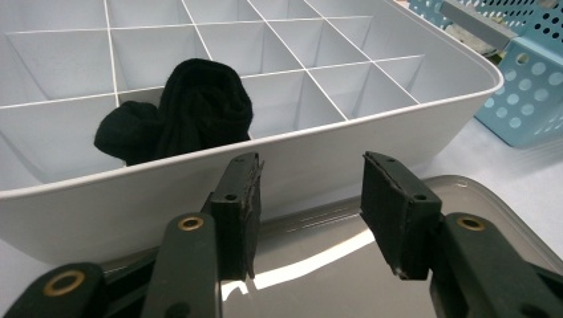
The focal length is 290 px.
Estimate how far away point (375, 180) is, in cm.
9.2
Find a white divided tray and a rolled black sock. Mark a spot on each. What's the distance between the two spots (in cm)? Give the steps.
White divided tray: at (319, 159), depth ≈ 15.5 cm
Rolled black sock: at (182, 113), depth ≈ 14.4 cm
Difference across the image ≈ 7.4 cm
Depth difference = 15.5 − 14.4 = 1.1 cm
Total distance = √(difference across the image² + depth difference²) = √(7.4² + 1.1²) = 7.5 cm
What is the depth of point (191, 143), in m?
0.14
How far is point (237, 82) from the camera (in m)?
0.16
